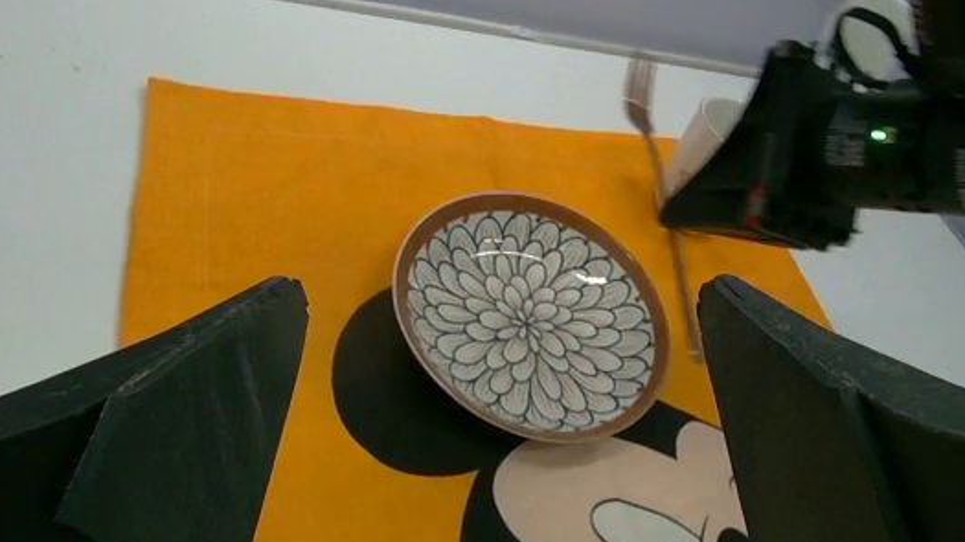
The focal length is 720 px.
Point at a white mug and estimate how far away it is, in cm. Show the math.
Pixel: (712, 124)
Opposite edges: (667, 189), (727, 99)
Size in the image = sqrt((727 - 667)^2 + (189 - 99)^2) = 108 px
Real size: about 9.6 cm
Depth = focal length * real size / size in the image = 720 * 9.6 / 108 = 64.0 cm
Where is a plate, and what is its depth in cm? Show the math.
Pixel: (528, 311)
Opposite edges: (430, 215), (635, 420)
Size in the image = sqrt((635 - 430)^2 + (420 - 215)^2) = 290 px
Real size: about 20.3 cm
Depth = focal length * real size / size in the image = 720 * 20.3 / 290 = 50.4 cm
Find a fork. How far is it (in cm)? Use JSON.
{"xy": [638, 81], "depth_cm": 81.1}
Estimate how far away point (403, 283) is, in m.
0.48
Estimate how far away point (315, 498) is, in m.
0.40
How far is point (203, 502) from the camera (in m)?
0.10
